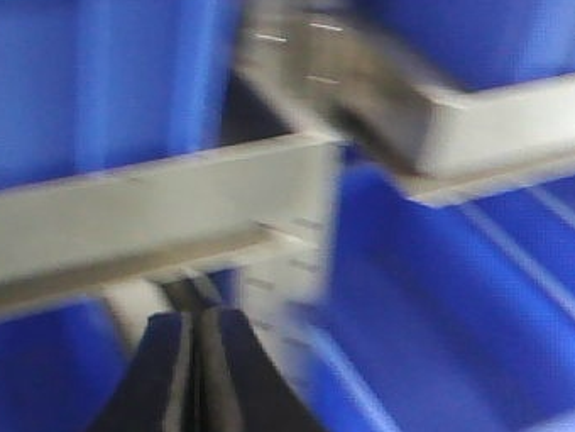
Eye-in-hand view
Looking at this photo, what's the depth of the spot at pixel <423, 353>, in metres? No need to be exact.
1.19 metres
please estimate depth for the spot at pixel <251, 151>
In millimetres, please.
587 millimetres
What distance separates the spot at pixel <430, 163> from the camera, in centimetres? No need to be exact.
73 centimetres
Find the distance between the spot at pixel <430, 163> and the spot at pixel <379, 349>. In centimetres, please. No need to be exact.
50 centimetres
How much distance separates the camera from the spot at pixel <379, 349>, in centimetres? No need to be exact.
118 centimetres
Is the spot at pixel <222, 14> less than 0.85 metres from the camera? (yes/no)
yes
